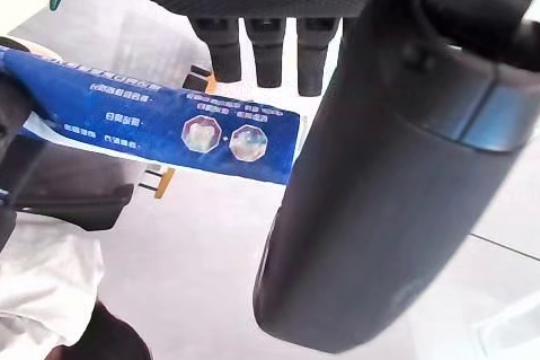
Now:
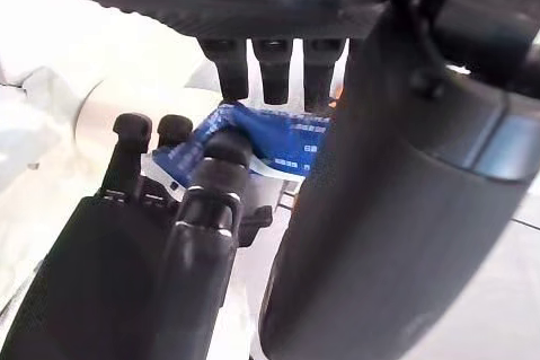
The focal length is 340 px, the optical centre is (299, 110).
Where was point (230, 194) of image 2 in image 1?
moved
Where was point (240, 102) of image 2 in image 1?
moved
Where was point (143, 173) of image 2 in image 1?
out of view
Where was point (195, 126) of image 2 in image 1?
moved
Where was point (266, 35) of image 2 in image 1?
on the gripper
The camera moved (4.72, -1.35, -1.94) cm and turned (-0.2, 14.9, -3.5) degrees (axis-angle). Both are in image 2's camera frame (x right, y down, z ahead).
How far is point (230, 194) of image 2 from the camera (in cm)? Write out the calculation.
Match in image 1: it moved, so can't triangulate
Depth by eye ≈ 6.0 cm
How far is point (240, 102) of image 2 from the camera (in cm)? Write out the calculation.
Match in image 1: it moved, so can't triangulate
Depth by eye ≈ 6.1 cm
